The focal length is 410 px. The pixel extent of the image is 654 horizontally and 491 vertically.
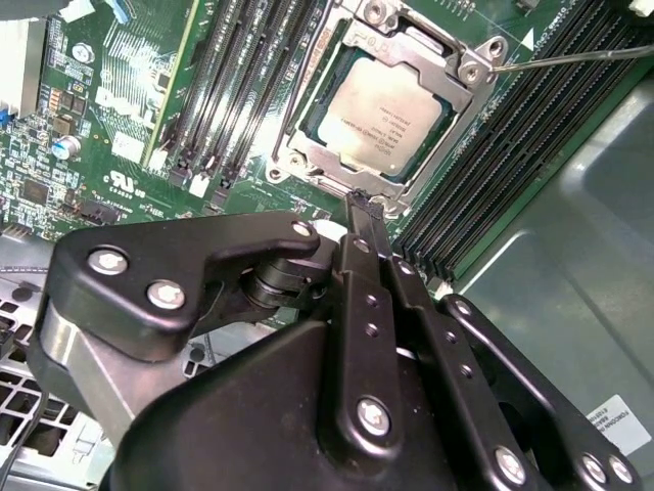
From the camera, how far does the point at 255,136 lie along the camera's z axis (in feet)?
0.598

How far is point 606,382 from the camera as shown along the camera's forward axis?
0.446 ft

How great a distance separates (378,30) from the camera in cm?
15.8

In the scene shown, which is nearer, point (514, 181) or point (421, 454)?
point (421, 454)

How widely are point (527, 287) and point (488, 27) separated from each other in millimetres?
113

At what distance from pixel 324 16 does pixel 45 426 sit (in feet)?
0.785

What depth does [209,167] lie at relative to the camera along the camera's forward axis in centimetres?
18.3

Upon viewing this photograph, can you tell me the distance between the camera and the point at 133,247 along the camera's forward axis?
3.08 inches

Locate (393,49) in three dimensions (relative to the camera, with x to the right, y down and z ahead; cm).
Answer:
(2.7, -7.5, 15.7)

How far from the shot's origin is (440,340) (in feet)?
0.309

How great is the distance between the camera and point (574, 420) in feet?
0.310

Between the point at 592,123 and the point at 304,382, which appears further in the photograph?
the point at 592,123

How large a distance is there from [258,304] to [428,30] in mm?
123

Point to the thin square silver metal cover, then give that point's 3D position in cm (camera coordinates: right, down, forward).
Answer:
(393,46), at (2.7, -7.6, 15.6)

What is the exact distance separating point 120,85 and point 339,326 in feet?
0.501

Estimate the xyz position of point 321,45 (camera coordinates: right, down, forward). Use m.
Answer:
(-0.002, -0.079, 0.162)

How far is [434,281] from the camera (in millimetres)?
212
